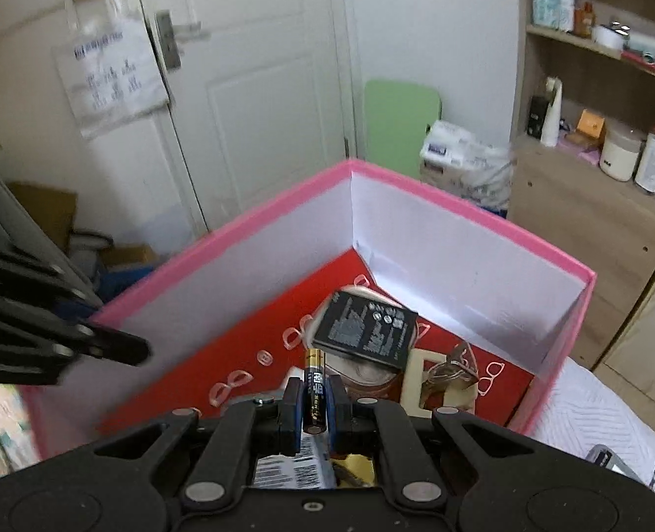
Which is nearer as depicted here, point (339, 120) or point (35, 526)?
point (35, 526)

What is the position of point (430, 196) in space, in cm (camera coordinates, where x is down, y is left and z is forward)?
(-5.3, -7.6, 26.4)

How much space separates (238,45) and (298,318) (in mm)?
1203

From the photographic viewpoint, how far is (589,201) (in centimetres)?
75.1

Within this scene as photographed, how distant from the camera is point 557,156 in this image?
2.616ft

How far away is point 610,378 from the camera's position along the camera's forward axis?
0.86 meters

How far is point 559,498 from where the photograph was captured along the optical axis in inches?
1.79

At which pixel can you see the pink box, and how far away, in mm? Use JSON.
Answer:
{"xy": [475, 245], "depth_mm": 252}

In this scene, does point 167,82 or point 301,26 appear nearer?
point 167,82

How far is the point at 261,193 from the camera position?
1.50 meters

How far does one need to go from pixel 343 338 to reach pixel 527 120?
94.8 cm

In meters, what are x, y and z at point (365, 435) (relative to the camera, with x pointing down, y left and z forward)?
(0.043, -0.010, 0.087)

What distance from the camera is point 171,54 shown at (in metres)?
0.97

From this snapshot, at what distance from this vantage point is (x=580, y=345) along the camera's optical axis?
95.3 centimetres

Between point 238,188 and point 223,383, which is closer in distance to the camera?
point 223,383

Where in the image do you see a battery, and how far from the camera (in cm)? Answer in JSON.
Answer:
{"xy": [315, 386], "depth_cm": 12.2}

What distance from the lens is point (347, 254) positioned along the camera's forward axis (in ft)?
1.08

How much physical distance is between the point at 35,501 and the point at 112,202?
1.25 m

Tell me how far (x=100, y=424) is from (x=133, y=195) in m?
1.09
